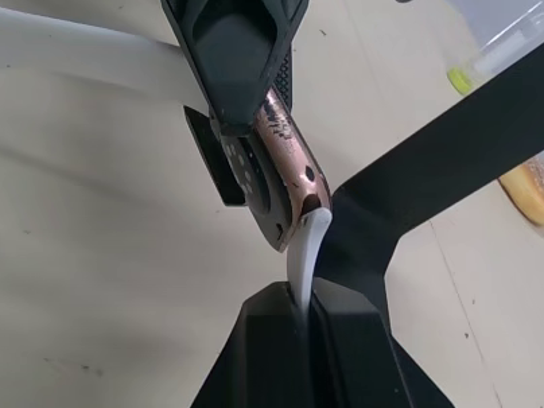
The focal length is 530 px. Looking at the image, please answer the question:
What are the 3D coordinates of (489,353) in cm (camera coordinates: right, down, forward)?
(14.0, 9.7, 34.5)

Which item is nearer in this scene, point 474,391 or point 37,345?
point 37,345

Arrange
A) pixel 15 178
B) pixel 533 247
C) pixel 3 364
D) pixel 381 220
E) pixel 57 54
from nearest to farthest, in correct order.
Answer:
1. pixel 57 54
2. pixel 3 364
3. pixel 15 178
4. pixel 381 220
5. pixel 533 247

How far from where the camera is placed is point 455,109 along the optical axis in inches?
9.78

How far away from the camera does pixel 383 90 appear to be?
46.7 centimetres

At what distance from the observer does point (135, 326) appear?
0.582ft

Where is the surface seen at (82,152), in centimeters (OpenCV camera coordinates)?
(-7.4, -2.0, 20.5)

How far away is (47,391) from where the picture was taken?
0.481 feet

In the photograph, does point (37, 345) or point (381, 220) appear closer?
point (37, 345)

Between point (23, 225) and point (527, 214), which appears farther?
point (527, 214)

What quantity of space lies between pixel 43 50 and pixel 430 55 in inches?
23.48

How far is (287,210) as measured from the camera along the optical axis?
0.090m

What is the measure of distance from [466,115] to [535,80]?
30mm

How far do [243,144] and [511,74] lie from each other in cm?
17.7

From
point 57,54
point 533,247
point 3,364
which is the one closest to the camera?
point 57,54

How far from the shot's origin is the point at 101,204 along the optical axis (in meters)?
0.197

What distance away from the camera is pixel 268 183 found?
0.094 m

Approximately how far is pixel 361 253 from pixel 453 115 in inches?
3.27

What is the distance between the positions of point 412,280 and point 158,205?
0.588 feet

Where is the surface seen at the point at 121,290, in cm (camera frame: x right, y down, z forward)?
(-5.2, 3.0, 18.2)

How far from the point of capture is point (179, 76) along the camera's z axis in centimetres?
9.9

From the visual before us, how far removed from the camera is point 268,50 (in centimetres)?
8.9

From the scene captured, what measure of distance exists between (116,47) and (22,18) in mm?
18
